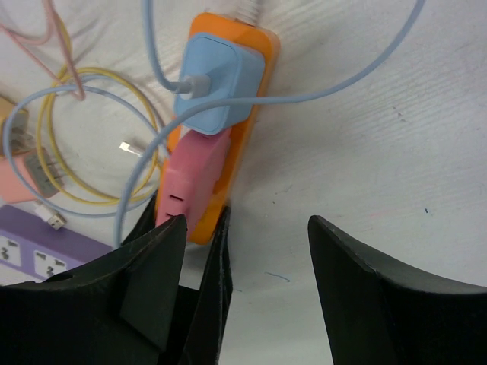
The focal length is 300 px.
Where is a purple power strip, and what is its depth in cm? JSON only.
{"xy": [41, 251], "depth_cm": 27.7}
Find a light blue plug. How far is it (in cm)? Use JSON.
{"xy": [233, 66], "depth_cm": 13.9}
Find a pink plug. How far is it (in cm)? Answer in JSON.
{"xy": [195, 165], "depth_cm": 15.1}
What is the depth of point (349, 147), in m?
0.208
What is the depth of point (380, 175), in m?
0.213
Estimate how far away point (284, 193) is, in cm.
23.5
